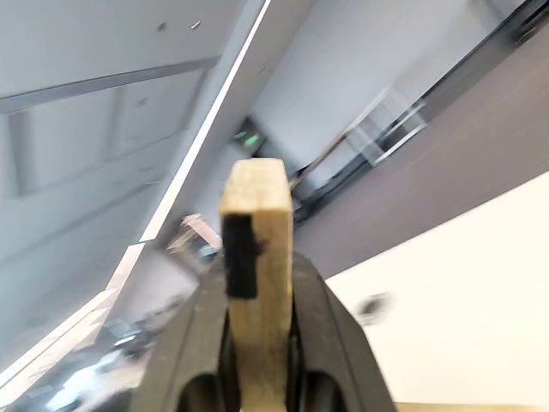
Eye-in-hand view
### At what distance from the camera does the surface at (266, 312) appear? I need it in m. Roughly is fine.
The z-distance from the camera to the surface at (266, 312) is 0.06 m.

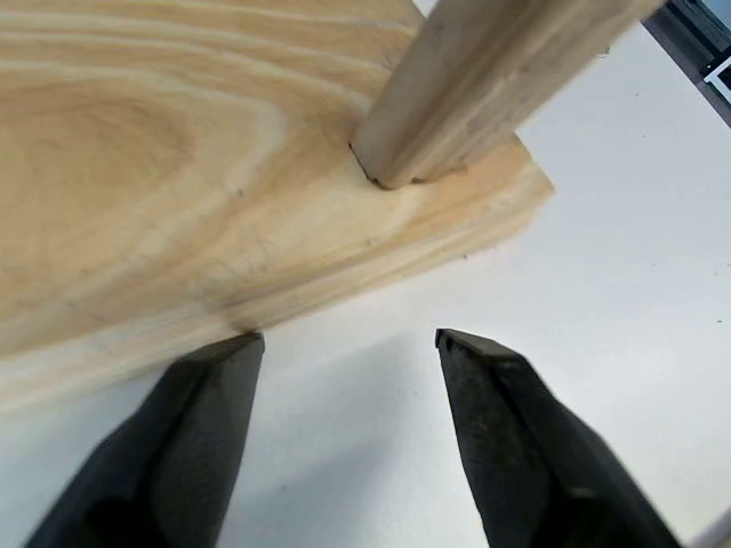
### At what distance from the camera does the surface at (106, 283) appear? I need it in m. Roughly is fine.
The z-distance from the camera to the surface at (106, 283) is 0.08 m.

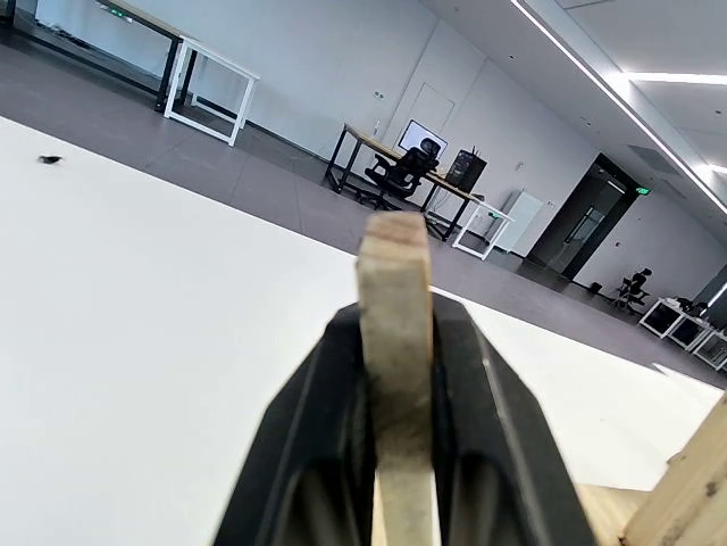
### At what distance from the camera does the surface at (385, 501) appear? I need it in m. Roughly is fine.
The z-distance from the camera to the surface at (385, 501) is 0.08 m.

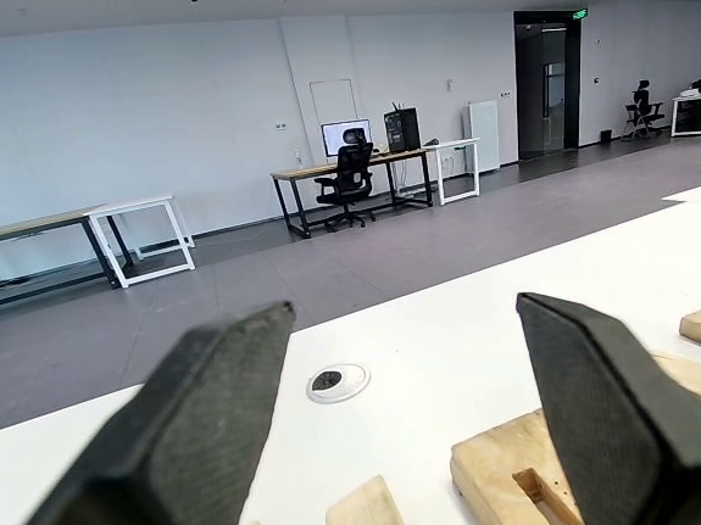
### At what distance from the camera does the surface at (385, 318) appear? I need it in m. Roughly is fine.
The z-distance from the camera to the surface at (385, 318) is 0.45 m.

